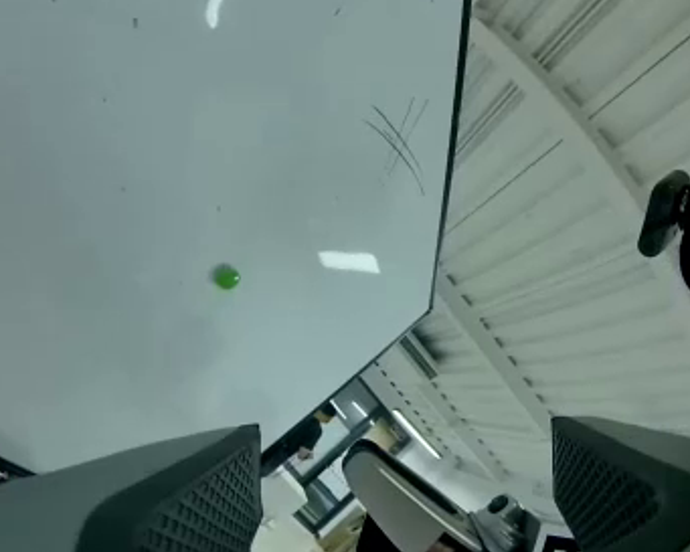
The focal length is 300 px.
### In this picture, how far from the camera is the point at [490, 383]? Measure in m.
3.086 m

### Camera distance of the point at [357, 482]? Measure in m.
0.184 m

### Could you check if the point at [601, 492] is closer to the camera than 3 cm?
no

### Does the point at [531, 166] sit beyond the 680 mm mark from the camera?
yes

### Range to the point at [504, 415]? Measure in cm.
322.2 cm

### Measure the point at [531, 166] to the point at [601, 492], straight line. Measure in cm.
202.0 cm

